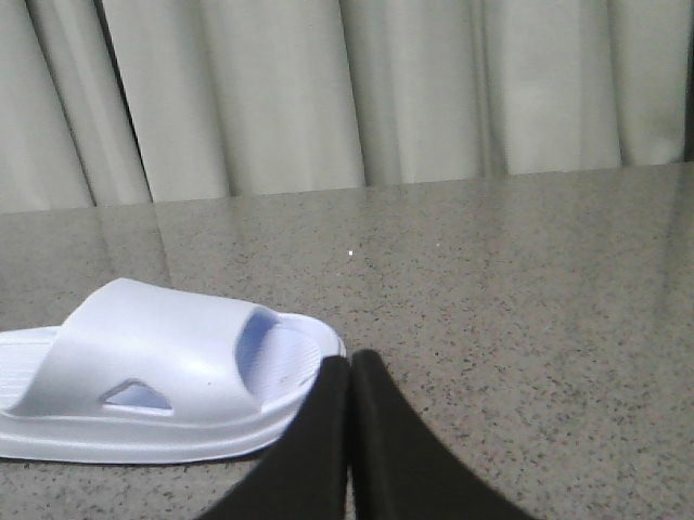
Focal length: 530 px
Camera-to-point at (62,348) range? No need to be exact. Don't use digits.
Twenty-three centimetres
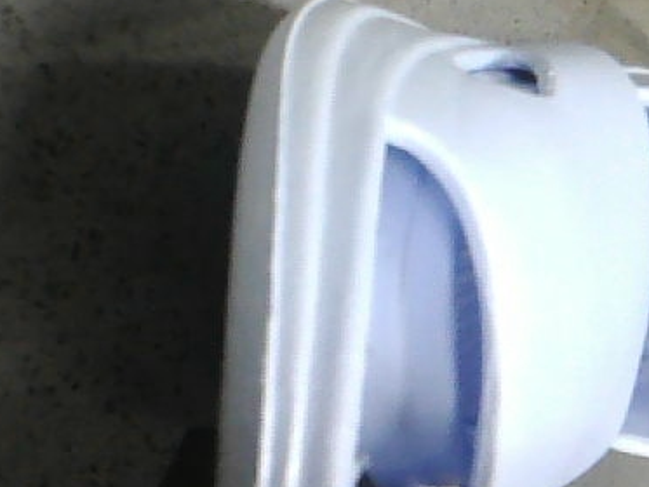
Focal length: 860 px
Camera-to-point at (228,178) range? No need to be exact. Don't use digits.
Eighteen centimetres
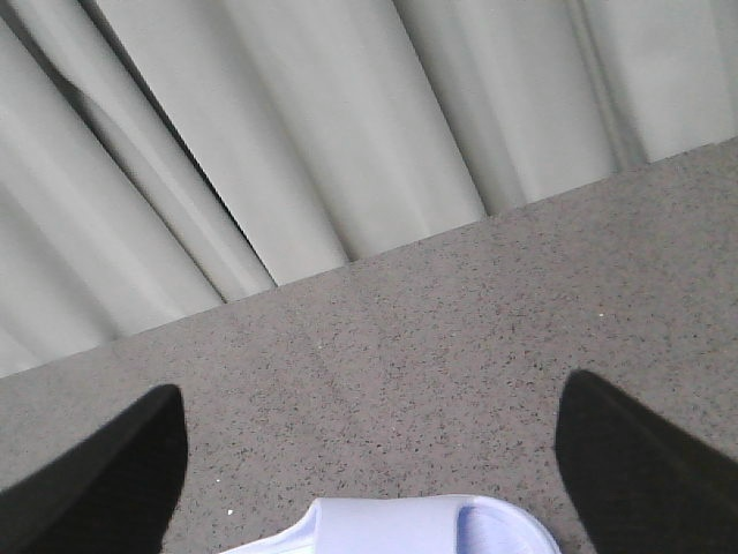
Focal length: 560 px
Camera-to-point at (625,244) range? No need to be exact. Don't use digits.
Forty-eight centimetres
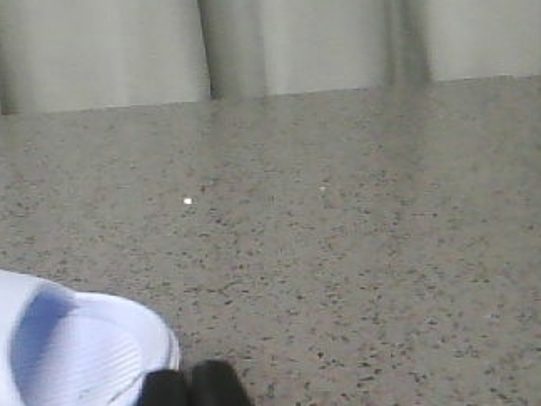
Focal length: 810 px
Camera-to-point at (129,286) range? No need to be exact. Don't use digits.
Thirty-five centimetres
